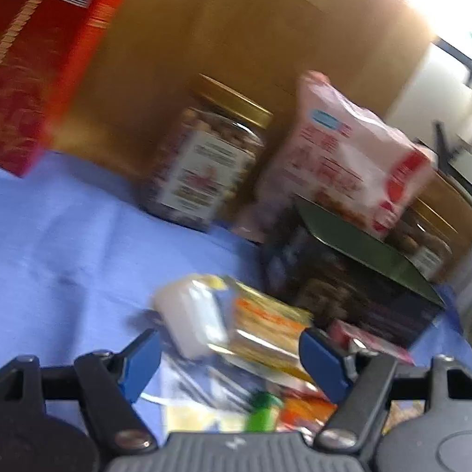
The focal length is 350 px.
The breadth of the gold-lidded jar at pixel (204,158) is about 9.6 centimeters.
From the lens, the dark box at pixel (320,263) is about 30.7 centimeters away.
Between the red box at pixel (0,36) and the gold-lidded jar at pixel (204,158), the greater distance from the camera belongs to the gold-lidded jar.
